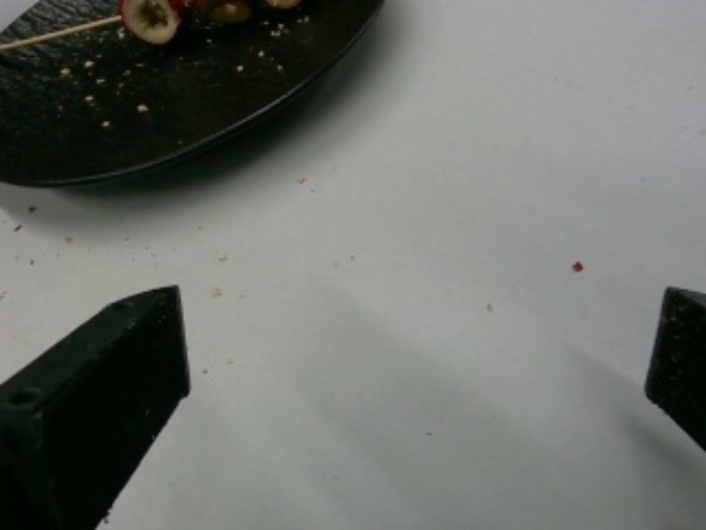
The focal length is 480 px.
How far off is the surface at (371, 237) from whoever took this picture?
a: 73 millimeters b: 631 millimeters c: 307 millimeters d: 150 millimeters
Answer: d
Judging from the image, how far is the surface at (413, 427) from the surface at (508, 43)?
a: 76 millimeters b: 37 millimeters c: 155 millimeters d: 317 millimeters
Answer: c
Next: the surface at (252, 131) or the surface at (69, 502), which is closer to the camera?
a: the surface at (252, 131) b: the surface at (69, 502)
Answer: b
